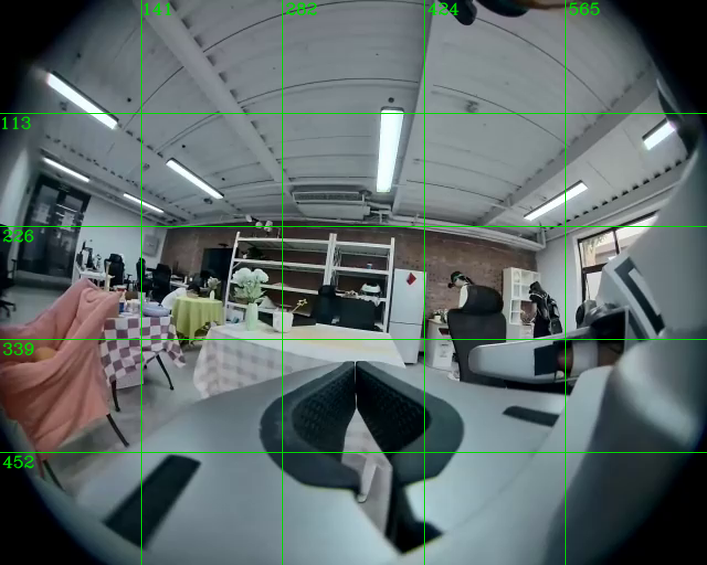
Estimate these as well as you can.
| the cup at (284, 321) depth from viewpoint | 0.74 metres. |
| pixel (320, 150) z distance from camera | 1.89 metres. |
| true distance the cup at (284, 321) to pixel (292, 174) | 2.67 metres. |
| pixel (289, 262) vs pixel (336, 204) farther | Pixel (289, 262). |
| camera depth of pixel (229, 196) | 3.02 metres. |
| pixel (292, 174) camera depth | 2.41 metres. |
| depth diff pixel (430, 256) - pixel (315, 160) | 1.01 metres. |
